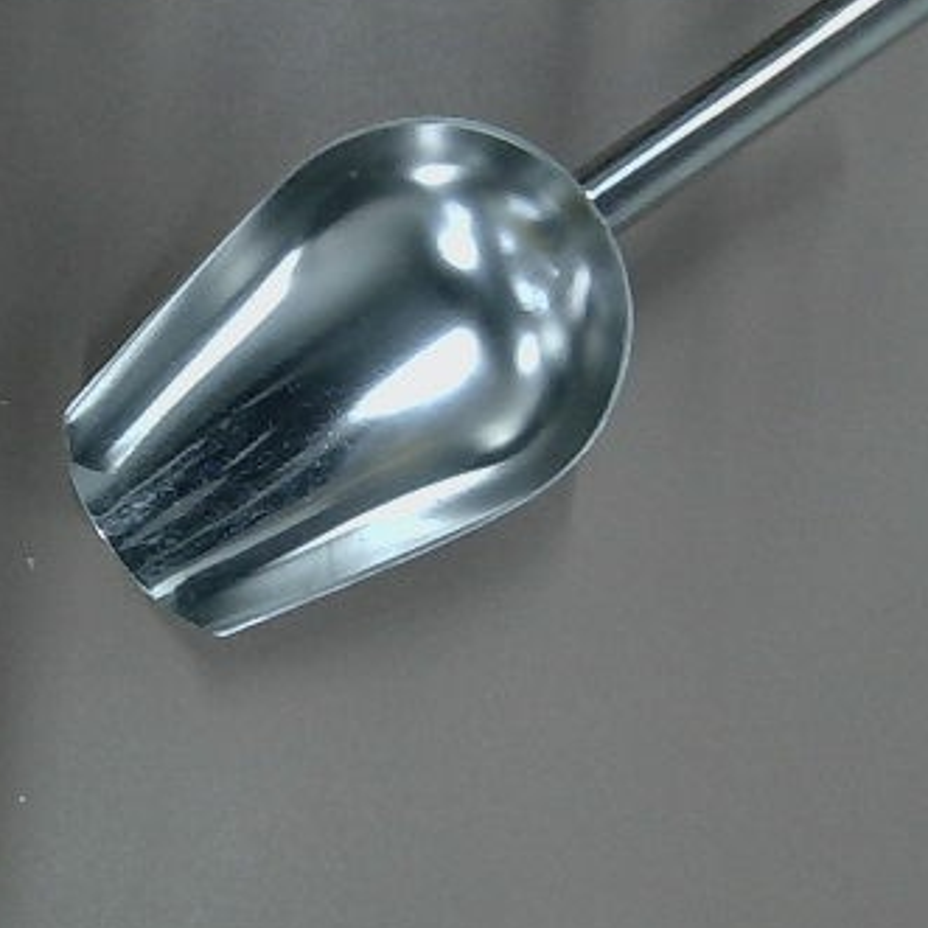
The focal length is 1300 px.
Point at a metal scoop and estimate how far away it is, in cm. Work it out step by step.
Position in the image: (354, 410)
Edge pixels: (389, 124), (627, 362)
Size in the image = sqrt((627 - 389)^2 + (362 - 124)^2) = 337 px
Actual size: about 8.0 cm
Depth = focal length * actual size / size in the image = 1300 * 8.0 / 337 = 30.9 cm
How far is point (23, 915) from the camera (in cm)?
34.7
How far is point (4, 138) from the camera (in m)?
0.345
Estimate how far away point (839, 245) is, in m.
0.354
